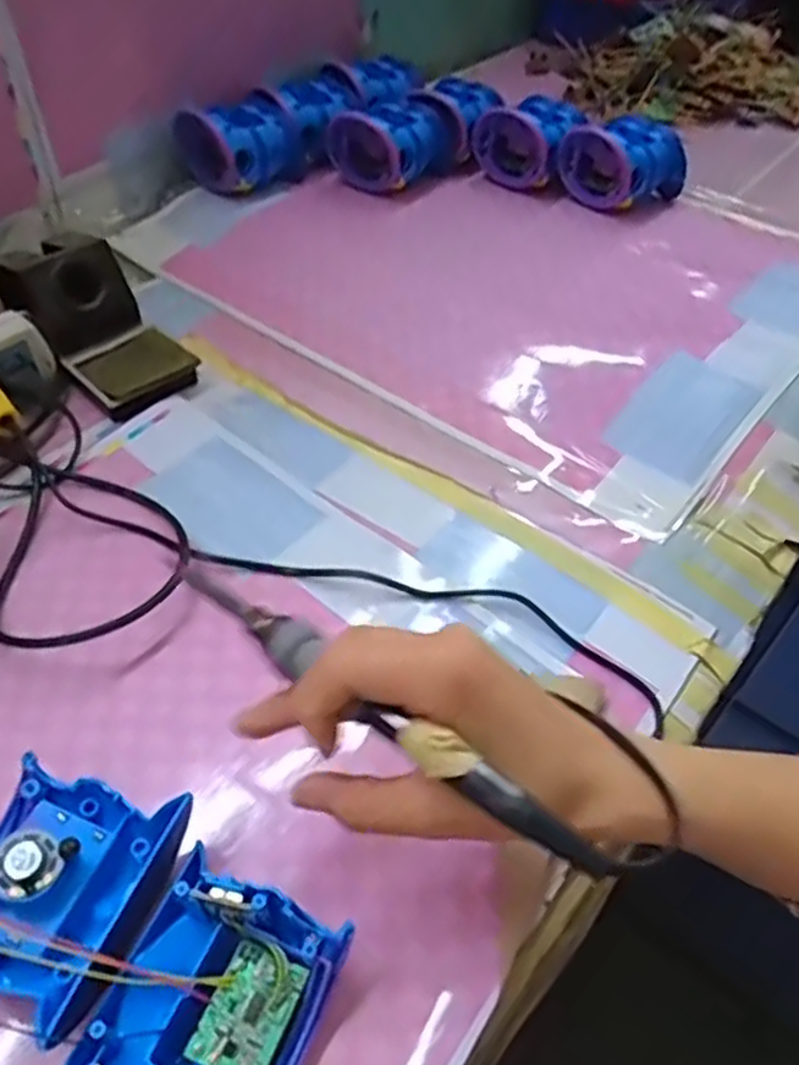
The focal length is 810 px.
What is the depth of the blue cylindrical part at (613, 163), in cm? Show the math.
Edge pixels: (555, 163), (686, 163)
Actual size ≈ 11.9 cm
Size in pixels = 686 - 555 = 131 px
Depth = focal length * actual size / size in pixels = 810 * 11.9 / 131 = 73.6 cm
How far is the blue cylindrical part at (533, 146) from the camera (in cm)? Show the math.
Edge pixels: (475, 122), (586, 122)
Actual size ≈ 10.5 cm
Size in pixels = 586 - 475 = 111 px
Depth = focal length * actual size / size in pixels = 810 * 10.5 / 111 = 76.6 cm
